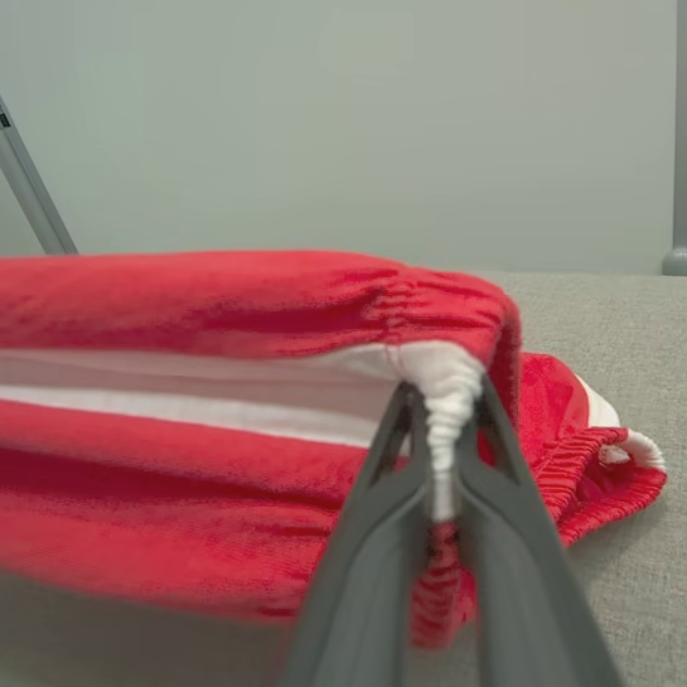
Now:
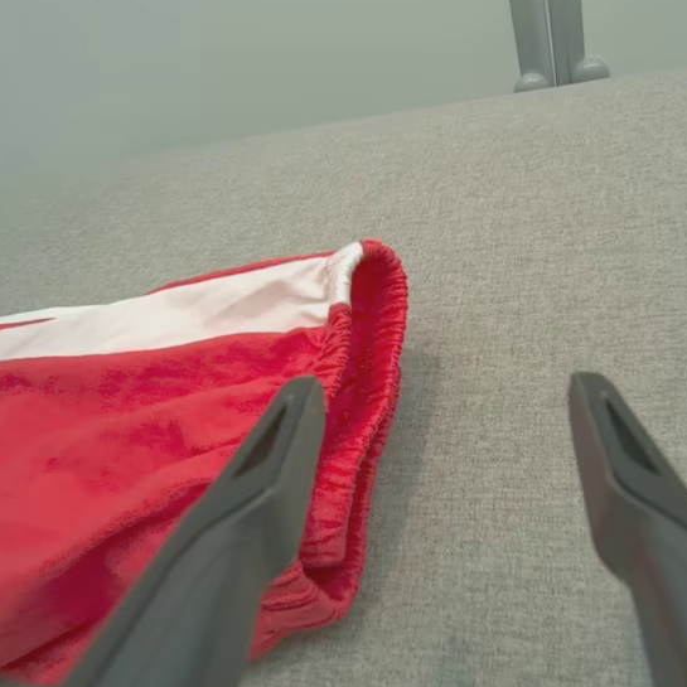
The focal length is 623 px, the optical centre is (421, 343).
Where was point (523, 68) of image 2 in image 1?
[675, 242]
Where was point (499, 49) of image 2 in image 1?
[655, 220]
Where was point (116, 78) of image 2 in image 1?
[290, 188]
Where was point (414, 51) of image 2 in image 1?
[570, 209]
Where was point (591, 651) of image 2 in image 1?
out of view
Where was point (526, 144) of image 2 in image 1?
out of view
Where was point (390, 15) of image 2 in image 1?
[553, 174]
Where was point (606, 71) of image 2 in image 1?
out of view
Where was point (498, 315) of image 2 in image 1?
out of view
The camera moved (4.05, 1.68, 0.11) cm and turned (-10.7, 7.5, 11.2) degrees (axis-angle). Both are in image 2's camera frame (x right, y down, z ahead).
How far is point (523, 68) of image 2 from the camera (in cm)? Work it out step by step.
In image 1: (675, 242)
Lens distortion: small
Corrected for the turn = (675, 242) rotated by (10.7, -7.5, -11.2) degrees = (560, 84)
Parallax in x = 560 - 523 = 37 px
Pixels from centre = 560 - 421 = 139 px
Depth = (focal length × move right - pixels from centre × move ahead) / parallax = (623 × 4.05 - 139 × 0.11) / 37 = (2523.15 - 15.29) / 37 = 2507.86 / 37 = 67.8 cm
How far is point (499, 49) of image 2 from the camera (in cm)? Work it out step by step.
In image 1: (655, 220)
Lens distortion: small
Corrected for the turn = (655, 220) rotated by (10.7, -7.5, -11.2) degrees = (537, 63)
Parallax in x = 537 - 499 = 38 px
Pixels from centre = 537 - 421 = 116 px
Depth = (focal length × move right - pixels from centre × move ahead) / parallax = (623 × 4.05 - 116 × 0.11) / 38 = (2523.15 - 12.76) / 38 = 2510.39 / 38 = 66.1 cm
